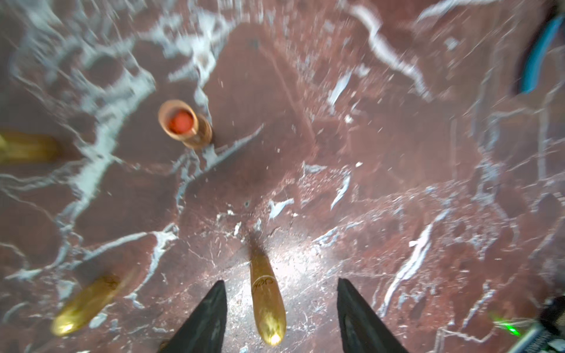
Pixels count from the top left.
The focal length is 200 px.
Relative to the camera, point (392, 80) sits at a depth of 190 millimeters.
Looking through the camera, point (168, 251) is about 157 millimeters away.
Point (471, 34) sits 206 millimeters from the camera.
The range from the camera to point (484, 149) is 220 millimeters.
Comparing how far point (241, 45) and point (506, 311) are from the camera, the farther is point (506, 311).
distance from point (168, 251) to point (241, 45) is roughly 165 millimeters
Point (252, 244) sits 171 millimeters from the camera.
